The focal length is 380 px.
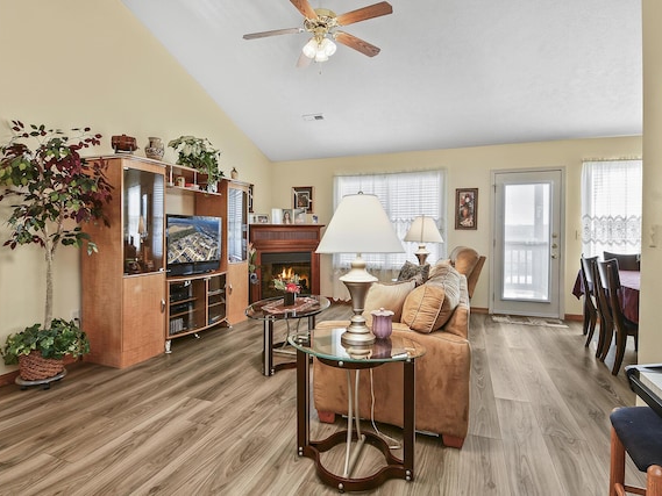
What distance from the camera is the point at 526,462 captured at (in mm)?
1954

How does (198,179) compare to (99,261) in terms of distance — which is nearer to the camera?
(99,261)

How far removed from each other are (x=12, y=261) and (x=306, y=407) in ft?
8.68

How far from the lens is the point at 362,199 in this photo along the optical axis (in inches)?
71.3

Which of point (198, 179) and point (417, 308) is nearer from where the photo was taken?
point (417, 308)

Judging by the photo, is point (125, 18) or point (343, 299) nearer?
point (125, 18)

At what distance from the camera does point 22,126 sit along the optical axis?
2684 millimetres

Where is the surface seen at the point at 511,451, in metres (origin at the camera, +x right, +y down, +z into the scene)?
(0.96, 1.09, 2.06)

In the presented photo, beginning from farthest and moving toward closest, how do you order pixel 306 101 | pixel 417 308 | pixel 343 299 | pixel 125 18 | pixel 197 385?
pixel 343 299 > pixel 306 101 > pixel 125 18 > pixel 197 385 > pixel 417 308

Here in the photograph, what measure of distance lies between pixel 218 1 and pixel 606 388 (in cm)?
476

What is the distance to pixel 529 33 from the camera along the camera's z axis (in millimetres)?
3478

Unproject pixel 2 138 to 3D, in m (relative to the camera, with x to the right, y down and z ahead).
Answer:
(-2.49, -0.83, 2.77)

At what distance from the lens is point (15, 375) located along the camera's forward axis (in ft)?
9.49

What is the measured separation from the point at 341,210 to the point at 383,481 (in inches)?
50.8

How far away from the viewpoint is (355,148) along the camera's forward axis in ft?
19.3

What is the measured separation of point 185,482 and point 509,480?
60.1 inches

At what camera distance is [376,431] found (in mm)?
2238

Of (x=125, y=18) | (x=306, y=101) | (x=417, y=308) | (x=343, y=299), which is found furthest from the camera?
(x=343, y=299)

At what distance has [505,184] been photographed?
17.6ft

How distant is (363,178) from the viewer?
608cm

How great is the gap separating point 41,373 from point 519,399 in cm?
350

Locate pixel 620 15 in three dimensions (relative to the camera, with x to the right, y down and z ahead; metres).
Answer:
(2.40, -1.93, 3.22)

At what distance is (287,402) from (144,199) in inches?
88.3
